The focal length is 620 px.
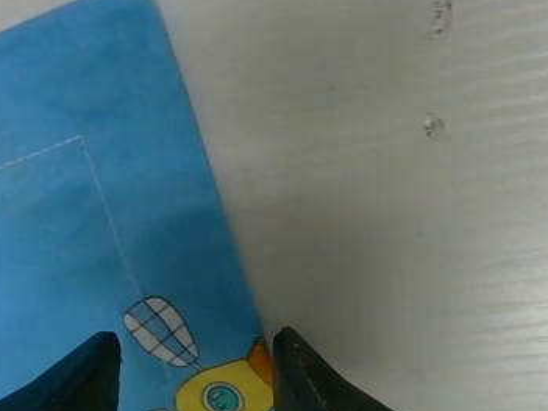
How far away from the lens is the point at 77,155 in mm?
146

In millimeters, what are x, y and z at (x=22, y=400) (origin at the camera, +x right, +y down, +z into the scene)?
(-40, 31, 93)

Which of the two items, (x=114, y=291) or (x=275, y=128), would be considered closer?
(x=275, y=128)

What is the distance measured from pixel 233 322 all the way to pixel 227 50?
65 millimetres

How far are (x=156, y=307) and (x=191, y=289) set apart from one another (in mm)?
11

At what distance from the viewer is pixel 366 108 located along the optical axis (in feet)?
0.42

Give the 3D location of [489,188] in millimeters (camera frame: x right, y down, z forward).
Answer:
(43, -3, 130)

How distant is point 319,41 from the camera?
127mm

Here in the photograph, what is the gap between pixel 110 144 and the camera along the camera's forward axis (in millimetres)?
143

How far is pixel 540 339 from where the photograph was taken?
0.14 meters

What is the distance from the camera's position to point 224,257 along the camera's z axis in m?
0.15

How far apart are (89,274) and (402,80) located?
0.09 m

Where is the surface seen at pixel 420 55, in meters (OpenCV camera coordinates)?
(0.028, -0.029, 0.124)

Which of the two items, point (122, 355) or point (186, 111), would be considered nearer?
point (186, 111)

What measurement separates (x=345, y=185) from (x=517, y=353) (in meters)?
0.05

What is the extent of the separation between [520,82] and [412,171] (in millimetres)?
26

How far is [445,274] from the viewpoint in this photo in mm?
138

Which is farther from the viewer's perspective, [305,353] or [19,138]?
[19,138]

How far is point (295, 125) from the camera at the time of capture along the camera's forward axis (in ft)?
0.44

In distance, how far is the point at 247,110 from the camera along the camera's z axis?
135mm
